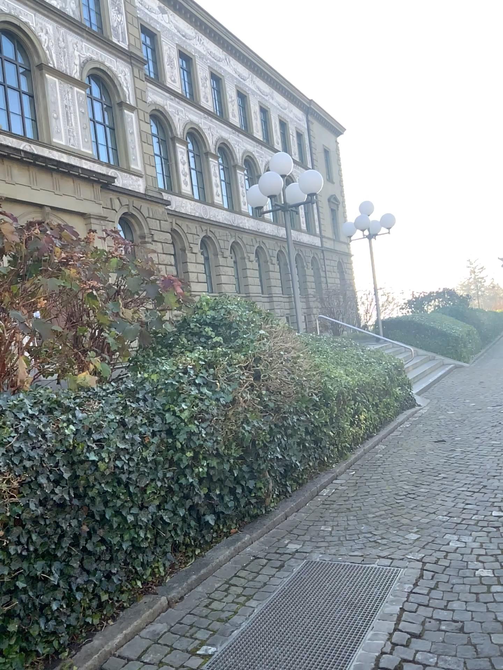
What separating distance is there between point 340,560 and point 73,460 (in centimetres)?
184

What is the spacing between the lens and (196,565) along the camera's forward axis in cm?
364

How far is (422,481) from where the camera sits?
4.93 metres

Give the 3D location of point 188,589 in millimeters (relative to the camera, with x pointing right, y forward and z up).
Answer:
(-373, 3359, -1580)

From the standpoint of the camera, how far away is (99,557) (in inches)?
121

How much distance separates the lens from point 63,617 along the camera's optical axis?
9.12 ft

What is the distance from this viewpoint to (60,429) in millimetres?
3078

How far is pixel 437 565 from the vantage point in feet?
11.2

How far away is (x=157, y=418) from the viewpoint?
3770mm

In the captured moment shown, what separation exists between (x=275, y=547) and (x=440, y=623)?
1399mm

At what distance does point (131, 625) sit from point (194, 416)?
4.98 ft

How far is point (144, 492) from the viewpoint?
11.2ft

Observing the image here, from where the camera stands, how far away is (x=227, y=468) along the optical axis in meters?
4.42

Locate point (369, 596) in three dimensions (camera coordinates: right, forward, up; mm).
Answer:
(662, 3092, -1498)

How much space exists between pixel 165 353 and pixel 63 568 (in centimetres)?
203

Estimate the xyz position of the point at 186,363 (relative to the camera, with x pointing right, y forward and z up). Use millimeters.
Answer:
(-489, 4227, -275)
